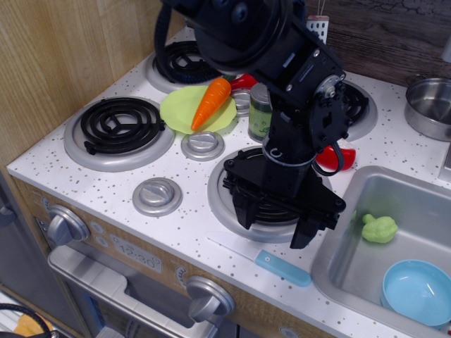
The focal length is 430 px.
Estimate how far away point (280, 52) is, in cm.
21.3
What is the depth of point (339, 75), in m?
0.250
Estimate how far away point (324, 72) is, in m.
0.238
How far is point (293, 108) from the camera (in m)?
0.284
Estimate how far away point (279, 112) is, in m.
0.283
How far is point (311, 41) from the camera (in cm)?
22.5
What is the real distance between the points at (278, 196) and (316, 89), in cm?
11.5
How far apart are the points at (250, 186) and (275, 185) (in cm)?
3.6
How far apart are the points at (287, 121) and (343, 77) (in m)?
0.045
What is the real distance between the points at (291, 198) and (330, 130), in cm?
7.4
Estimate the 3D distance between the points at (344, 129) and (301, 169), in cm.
4.0
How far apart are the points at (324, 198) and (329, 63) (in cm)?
13.1
